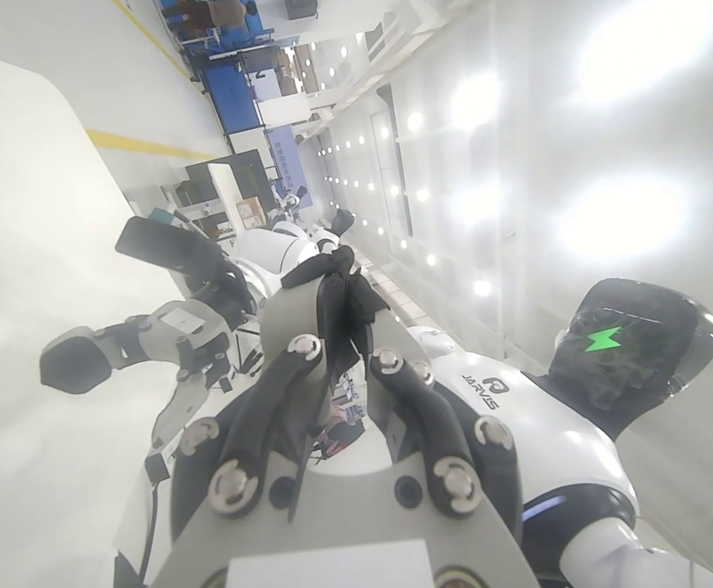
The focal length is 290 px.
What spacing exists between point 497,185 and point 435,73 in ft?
11.036

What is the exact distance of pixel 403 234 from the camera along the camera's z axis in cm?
956.7

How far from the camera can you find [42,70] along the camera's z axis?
59.37 inches

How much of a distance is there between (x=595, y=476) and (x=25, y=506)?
622 mm

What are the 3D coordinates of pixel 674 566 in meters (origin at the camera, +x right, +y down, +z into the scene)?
(0.305, 0.262, 0.292)

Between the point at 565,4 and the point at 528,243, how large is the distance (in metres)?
4.462

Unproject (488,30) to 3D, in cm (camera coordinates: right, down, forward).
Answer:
(284.1, -567.7, 611.9)

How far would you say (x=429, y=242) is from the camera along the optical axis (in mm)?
9211

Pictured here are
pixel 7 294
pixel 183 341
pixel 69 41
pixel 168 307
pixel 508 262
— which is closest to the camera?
pixel 183 341

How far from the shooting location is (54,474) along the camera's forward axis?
0.334 metres

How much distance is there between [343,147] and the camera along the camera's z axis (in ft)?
28.483

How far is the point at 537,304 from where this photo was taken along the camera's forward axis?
7.647 meters

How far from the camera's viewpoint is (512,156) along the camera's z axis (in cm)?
687.1

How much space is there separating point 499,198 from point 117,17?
25.054 feet

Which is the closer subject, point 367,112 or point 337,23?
point 337,23

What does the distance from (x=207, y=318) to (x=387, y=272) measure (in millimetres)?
9535

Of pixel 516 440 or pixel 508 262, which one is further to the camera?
pixel 508 262

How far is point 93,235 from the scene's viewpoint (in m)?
0.522

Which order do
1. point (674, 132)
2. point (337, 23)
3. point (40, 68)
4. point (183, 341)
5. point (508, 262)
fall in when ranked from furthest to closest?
point (508, 262)
point (337, 23)
point (674, 132)
point (40, 68)
point (183, 341)

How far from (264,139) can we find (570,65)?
632.9 centimetres

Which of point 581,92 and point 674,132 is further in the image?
point 581,92

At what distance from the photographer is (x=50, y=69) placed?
5.177 ft

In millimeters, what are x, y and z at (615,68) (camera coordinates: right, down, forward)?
(4143, -3627, 4593)
